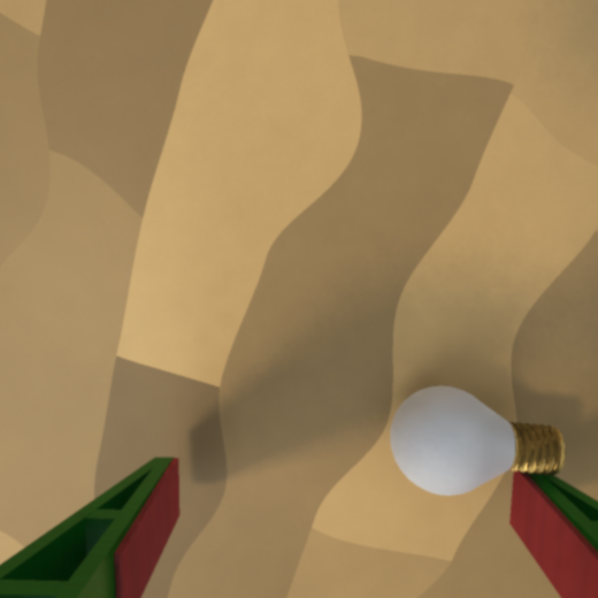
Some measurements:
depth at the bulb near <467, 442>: 4.2 in.
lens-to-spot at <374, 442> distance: 5.3 in.
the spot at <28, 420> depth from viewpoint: 5.4 in.
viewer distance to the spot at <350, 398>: 5.2 in.
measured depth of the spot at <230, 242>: 4.9 in.
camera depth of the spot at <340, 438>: 5.3 in.
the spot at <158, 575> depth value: 5.7 in.
